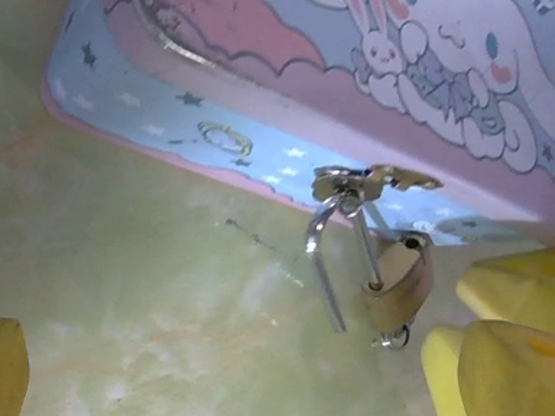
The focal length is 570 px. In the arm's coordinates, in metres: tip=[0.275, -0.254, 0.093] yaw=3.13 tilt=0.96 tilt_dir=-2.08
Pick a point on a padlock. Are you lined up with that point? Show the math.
Padlock: pixel (398, 280)
Spot straight below the gripper: (81, 307)
Gap right in the image ≈ 0.105 m
Gap up in the image ≈ 0.010 m
Image right, in the arm's axes = (cos(yaw), sin(yaw)) = (cos(3.13), sin(3.13)) = (-1.000, 0.012)
Image up, in the arm's axes = (-sin(yaw), cos(yaw)) = (-0.012, -1.000)
Move = gap right × image right + gap up × image up = 0.105 × (-1.000, 0.012) + 0.010 × (-0.012, -1.000) = (-0.105, -0.009) m
Target = tip + move = (0.275, -0.254) + (-0.105, -0.009) = (0.170, -0.263) m
Distance to move = √((-0.105)² + (-0.009)²) = 0.105 m
Lined up (within 0.02 m)? 0.105 ≥ 0.02, so no
